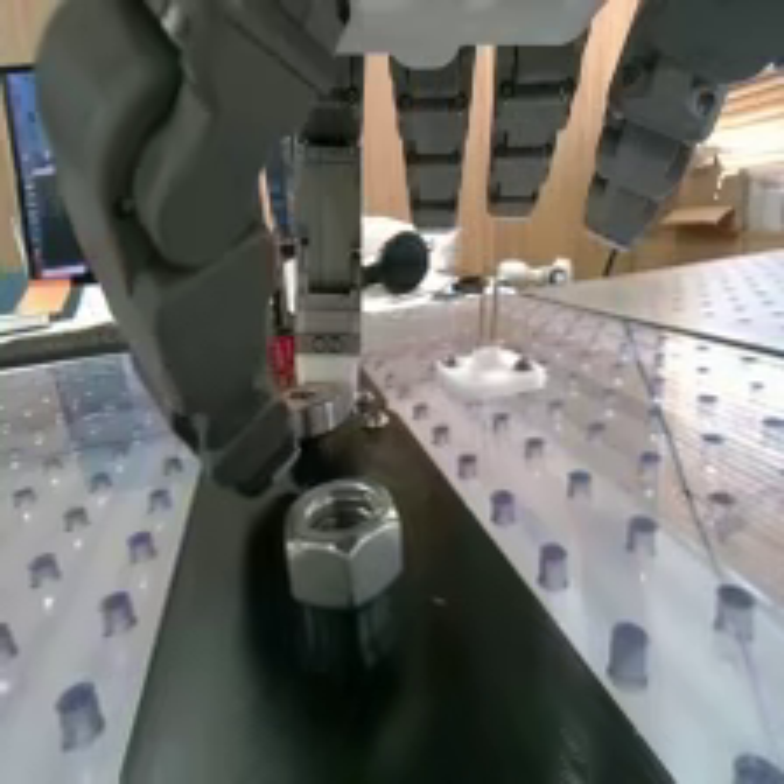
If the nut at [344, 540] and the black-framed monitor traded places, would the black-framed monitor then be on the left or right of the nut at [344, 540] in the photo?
right
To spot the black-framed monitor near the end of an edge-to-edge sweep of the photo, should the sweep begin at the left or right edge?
right
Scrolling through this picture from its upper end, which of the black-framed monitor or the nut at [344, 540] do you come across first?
the black-framed monitor
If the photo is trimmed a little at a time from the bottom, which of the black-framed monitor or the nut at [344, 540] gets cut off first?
the nut
